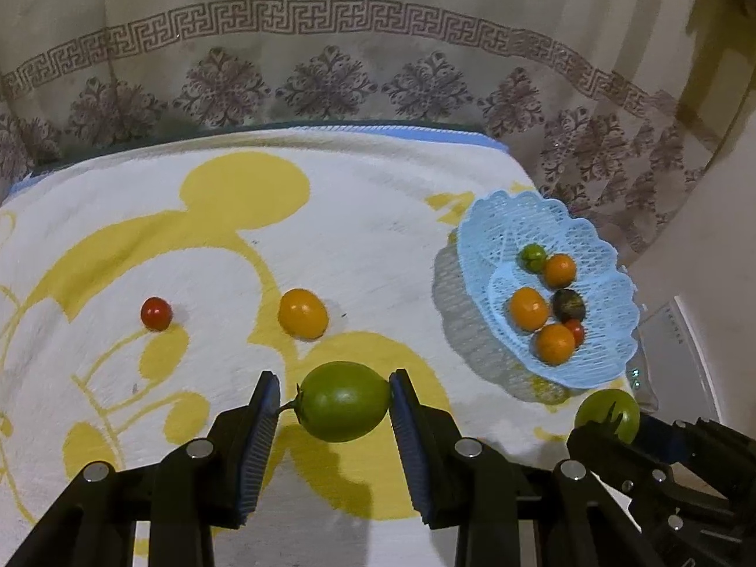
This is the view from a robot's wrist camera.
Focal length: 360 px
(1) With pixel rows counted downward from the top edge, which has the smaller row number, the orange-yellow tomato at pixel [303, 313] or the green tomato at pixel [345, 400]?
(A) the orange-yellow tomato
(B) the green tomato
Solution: A
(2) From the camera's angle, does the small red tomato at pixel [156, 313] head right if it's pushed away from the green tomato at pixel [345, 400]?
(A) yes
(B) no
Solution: B
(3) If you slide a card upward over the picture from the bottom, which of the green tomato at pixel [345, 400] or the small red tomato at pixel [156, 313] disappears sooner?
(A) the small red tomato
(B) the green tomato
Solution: B
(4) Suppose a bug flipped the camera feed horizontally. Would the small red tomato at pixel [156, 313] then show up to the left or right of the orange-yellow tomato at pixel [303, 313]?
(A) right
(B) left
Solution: A
